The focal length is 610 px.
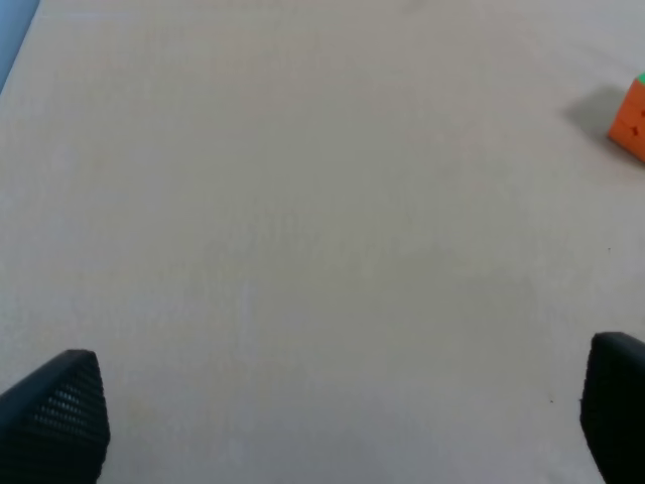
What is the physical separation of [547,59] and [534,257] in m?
0.205

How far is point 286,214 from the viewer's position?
1.443 feet

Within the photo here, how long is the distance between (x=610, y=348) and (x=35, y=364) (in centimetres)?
35.3

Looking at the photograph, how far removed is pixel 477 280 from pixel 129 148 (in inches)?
10.85

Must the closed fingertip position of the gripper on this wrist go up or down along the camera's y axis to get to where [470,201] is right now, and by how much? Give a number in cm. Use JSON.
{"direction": "up", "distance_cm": 5.9}

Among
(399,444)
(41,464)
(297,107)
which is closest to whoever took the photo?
(41,464)

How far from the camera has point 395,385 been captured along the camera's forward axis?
37.0 centimetres

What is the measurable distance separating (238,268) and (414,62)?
24.8 centimetres

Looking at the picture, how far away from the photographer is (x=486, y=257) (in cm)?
42.1

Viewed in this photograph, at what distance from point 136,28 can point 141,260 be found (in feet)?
0.804

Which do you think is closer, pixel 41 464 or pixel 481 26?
pixel 41 464

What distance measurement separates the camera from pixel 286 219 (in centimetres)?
43.8

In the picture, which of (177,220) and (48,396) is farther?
(177,220)

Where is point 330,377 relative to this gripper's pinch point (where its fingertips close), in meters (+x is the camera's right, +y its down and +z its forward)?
(-0.001, 0.053, 0.253)

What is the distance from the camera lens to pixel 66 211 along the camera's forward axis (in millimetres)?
439

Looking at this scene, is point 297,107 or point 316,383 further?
point 297,107

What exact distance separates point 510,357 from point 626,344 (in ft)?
0.925

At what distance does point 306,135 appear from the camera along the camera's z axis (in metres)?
0.481

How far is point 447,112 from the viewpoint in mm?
497

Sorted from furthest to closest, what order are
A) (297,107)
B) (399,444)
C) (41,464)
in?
(297,107) > (399,444) > (41,464)

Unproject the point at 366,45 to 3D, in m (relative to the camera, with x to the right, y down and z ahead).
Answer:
(0.036, -0.173, 0.540)

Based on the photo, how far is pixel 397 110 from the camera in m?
0.497

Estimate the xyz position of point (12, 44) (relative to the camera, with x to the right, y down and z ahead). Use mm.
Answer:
(-266, -169, 528)

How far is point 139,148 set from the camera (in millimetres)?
472

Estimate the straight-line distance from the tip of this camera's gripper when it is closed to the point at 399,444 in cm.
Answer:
25.0

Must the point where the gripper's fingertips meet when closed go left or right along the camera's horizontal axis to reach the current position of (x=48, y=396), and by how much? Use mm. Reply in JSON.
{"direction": "left", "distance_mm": 48}

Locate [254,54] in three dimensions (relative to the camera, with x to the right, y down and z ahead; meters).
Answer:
(-0.061, -0.163, 0.532)
